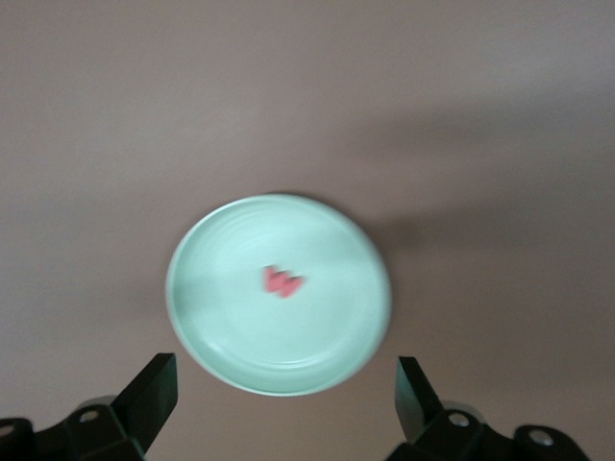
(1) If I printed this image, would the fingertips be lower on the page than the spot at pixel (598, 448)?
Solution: no
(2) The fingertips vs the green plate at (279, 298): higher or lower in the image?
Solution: lower
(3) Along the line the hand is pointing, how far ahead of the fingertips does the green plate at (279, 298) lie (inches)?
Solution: 7.7 in
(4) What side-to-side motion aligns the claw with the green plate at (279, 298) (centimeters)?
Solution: left: 2.0 cm
